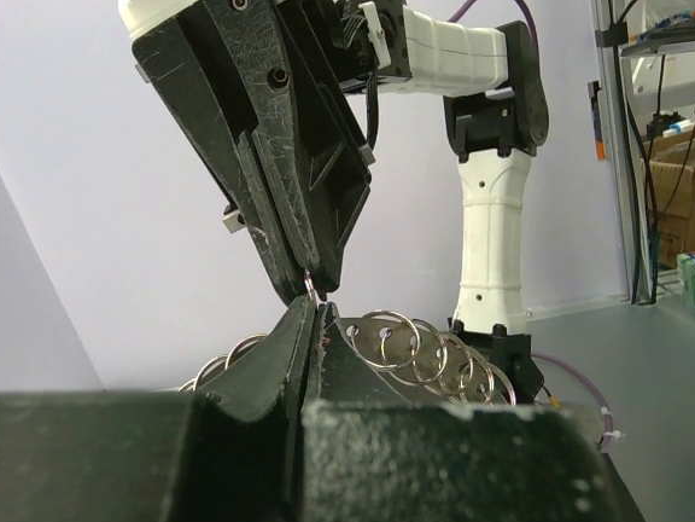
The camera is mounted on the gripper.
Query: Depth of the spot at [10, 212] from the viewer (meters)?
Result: roughly 0.865 metres
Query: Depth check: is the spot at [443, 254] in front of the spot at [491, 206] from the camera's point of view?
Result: no
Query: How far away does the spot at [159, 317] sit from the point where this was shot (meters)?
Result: roughly 0.927 metres
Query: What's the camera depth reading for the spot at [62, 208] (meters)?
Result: roughly 0.872 metres
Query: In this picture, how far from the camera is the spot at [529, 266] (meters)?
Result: roughly 0.795 metres
